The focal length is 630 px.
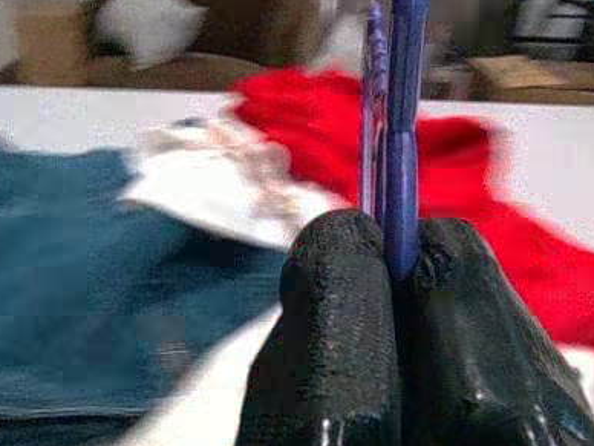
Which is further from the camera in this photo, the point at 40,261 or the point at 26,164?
the point at 26,164

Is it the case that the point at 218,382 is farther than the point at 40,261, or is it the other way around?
the point at 40,261

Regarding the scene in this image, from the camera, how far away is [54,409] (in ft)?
0.880

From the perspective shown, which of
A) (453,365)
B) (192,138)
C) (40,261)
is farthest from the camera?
(192,138)

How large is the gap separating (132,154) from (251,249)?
180 mm

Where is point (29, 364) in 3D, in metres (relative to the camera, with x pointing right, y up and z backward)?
(-0.121, -0.064, -0.292)

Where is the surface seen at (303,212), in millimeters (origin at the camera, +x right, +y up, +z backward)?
(4, 6, -364)

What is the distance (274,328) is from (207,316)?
0.252 m

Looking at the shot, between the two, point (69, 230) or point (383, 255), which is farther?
point (69, 230)

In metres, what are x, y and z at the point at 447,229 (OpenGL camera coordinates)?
(0.021, -0.001, -0.084)

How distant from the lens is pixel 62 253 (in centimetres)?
33.9

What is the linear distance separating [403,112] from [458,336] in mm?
35

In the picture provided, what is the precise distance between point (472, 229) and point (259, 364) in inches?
1.40

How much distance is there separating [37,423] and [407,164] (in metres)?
0.234

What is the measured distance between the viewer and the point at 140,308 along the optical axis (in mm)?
330

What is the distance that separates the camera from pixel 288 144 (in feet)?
1.342

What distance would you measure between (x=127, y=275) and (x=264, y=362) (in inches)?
11.08

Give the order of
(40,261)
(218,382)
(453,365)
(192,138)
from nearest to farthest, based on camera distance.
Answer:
1. (453,365)
2. (218,382)
3. (40,261)
4. (192,138)

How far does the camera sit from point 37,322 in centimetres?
30.5

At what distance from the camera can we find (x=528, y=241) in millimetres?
362

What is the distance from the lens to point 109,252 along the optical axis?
1.114 ft

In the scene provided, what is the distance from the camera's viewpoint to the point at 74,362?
0.976ft

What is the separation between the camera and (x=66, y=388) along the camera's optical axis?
0.943ft
